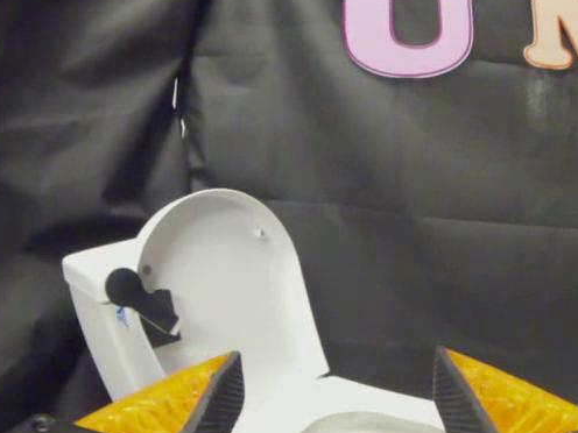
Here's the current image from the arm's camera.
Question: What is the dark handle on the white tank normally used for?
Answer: It is normally used to flush the toilet.

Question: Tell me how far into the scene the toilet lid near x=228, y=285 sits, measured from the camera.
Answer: Roughly 583 mm

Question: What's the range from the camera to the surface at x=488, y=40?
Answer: Roughly 601 mm

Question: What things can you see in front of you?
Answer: A white toilet, black sheeting, colored letters, and orange-and-black gripper fingers

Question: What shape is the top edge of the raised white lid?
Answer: The top edge of the raised lid is rounded, like an arch.

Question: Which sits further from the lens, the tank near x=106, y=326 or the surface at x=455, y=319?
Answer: The surface at x=455, y=319

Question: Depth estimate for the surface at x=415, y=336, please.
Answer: Roughly 788 mm

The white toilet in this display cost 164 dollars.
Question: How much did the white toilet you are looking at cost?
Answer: 164 dollars

